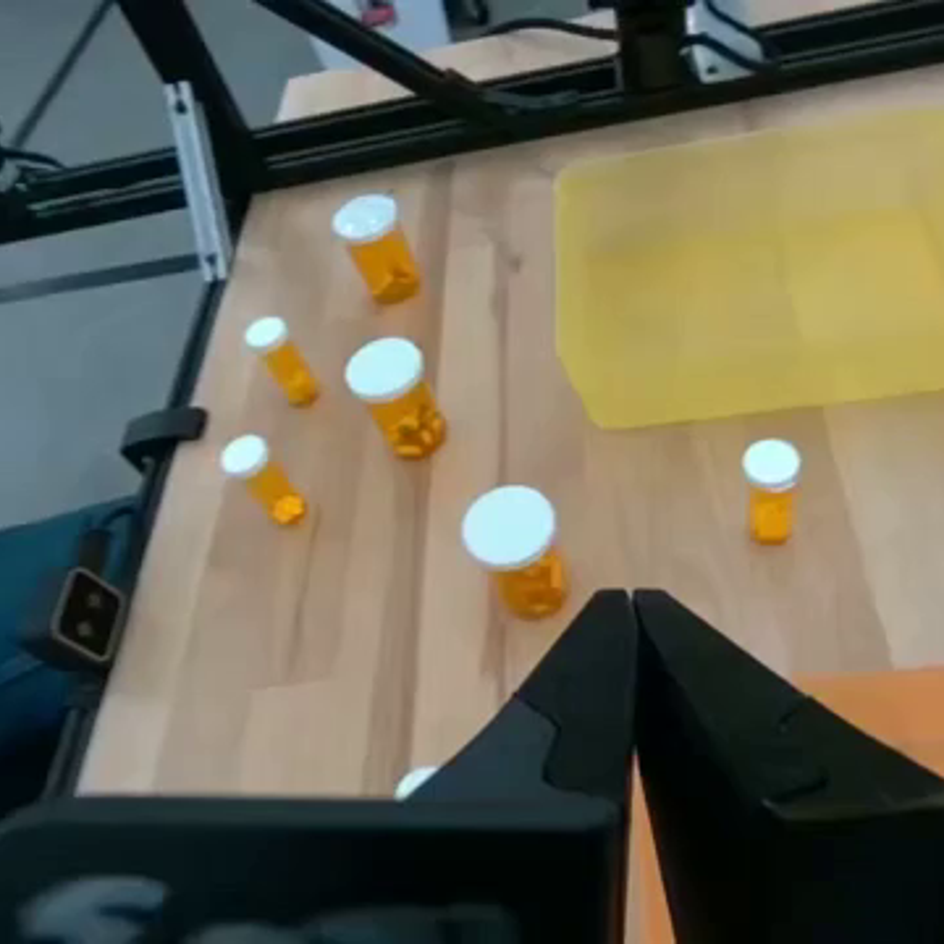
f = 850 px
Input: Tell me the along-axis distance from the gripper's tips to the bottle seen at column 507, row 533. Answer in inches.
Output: 10.8 in
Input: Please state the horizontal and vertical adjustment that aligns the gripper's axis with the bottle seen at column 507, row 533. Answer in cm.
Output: Left by 2.9 cm / down by 11.3 cm
